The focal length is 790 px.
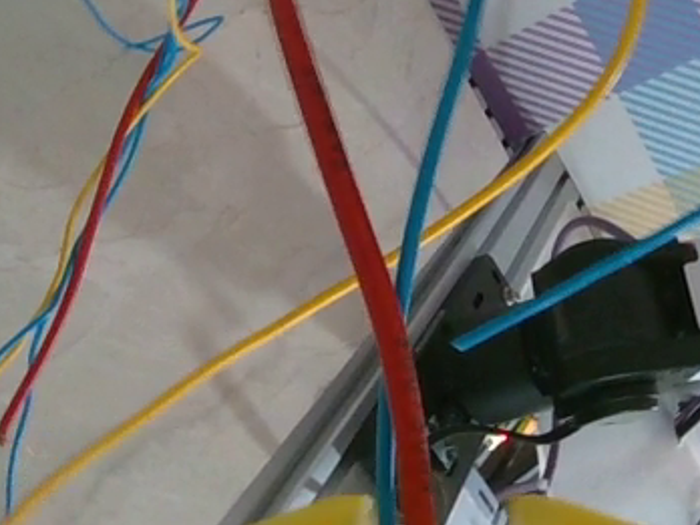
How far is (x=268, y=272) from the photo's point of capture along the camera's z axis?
0.386 metres

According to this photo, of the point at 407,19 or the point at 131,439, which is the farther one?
the point at 407,19

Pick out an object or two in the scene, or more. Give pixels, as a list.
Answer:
- red strand (340, 184)

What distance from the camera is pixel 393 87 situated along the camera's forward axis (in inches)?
20.79

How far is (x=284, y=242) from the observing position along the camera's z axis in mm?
401

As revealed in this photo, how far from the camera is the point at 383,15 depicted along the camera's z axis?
21.54 inches

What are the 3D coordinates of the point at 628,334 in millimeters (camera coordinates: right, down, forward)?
(131, 34, 363)

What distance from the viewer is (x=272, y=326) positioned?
375 mm

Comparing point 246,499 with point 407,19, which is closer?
point 246,499

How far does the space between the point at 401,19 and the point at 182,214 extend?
0.282 m

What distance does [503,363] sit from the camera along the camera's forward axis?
0.419 metres

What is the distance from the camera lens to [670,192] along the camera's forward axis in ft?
2.232

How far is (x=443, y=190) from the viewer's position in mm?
536

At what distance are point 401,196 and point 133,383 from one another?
23.1 centimetres

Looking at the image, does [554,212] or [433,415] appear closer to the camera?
[433,415]

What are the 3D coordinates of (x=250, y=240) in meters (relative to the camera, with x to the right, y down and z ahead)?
(-0.046, -0.011, 0.383)

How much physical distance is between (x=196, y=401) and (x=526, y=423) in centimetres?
24.8

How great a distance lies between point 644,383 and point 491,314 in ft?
0.514
